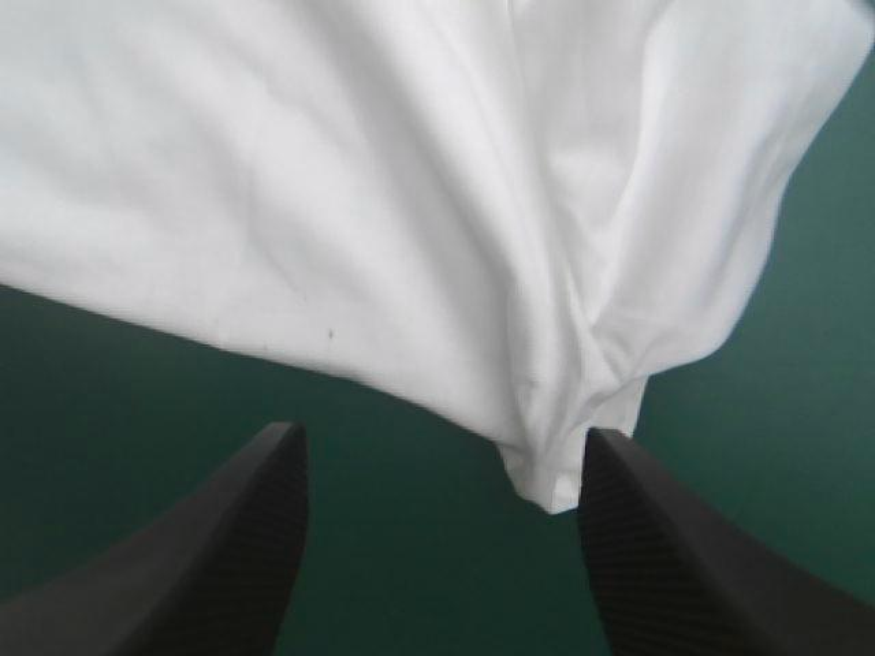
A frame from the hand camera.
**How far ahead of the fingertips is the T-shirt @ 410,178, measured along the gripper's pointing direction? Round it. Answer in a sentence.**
The forward distance from the fingertips along the tool axis to the T-shirt @ 410,178 is 4 in.

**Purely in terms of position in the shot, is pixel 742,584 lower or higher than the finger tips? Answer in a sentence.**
In the shot, pixel 742,584 appears lower than the finger tips.

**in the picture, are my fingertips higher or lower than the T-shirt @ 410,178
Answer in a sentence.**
In the picture, the fingertips appear lower than the T-shirt @ 410,178.

